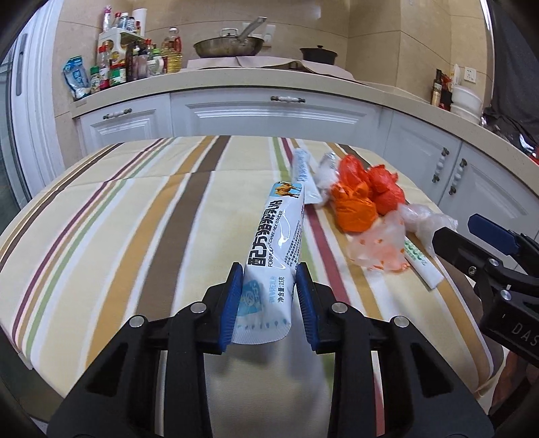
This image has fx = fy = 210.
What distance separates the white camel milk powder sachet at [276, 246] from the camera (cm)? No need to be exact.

around 12 cm

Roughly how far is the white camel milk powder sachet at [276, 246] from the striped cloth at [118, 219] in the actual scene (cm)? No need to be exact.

around 19 cm

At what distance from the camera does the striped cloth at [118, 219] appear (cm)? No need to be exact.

around 19 cm

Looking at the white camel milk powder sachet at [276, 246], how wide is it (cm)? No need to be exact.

around 3 cm

